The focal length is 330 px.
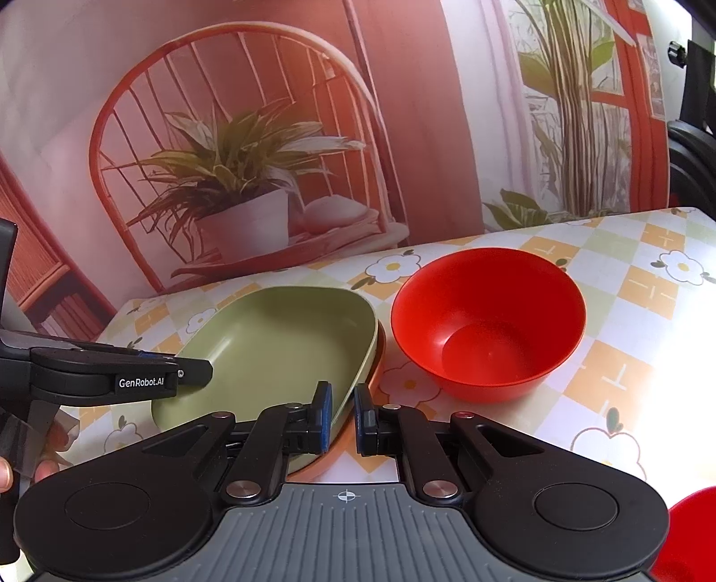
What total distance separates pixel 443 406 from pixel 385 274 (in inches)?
6.42

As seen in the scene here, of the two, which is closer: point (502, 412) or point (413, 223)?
point (502, 412)

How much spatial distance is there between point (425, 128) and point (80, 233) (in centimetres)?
54.5

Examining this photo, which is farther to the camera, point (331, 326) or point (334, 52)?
point (334, 52)

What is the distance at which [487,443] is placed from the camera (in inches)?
2.78

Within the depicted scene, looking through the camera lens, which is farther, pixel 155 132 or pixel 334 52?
pixel 155 132

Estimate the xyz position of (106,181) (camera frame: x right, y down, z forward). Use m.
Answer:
(-0.340, -0.188, 0.364)

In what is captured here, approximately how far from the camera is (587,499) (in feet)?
0.143

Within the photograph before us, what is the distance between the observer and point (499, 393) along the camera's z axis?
15.0 centimetres

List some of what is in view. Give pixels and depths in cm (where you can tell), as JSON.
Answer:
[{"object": "orange plate", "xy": [374, 378]}, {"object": "red bowl", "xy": [488, 322], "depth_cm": 22.8}]

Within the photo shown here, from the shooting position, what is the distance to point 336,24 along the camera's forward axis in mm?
274

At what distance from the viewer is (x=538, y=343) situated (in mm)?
195

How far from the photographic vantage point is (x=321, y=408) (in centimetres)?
10.6

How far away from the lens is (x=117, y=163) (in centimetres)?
35.0

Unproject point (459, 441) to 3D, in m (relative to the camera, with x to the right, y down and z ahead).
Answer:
(0.030, 0.033, 0.079)

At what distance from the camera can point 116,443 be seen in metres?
0.246

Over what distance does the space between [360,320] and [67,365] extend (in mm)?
158

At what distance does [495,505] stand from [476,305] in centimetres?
19.8
